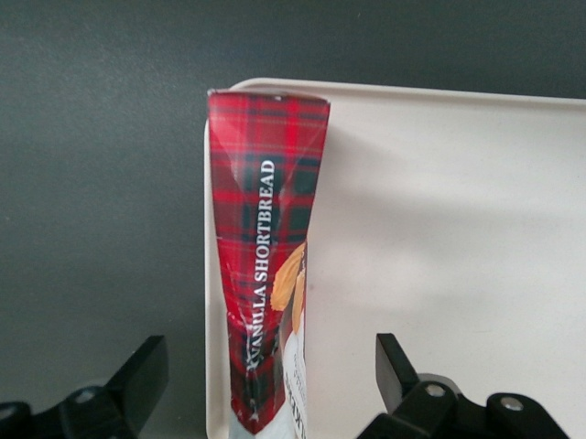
[INFO] estimated 3D distance, the spot at (492, 79) to the spot at (117, 13) (metres): 0.219
[INFO] the spot at (162, 139) depth (from camera) (metres): 0.211
[INFO] camera-nearest of the spot at (70, 238) and the box located at (265, 273): box located at (265, 273)
